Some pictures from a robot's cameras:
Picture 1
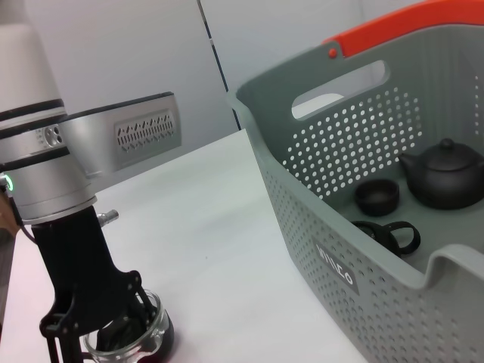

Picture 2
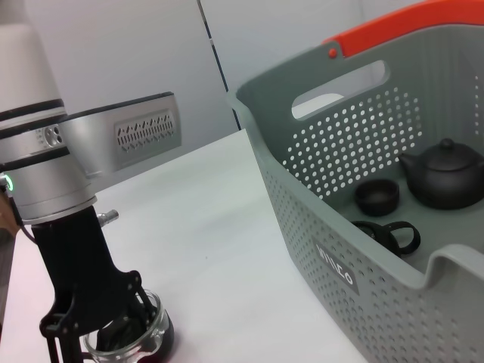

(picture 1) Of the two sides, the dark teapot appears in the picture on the right.
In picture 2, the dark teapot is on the right.
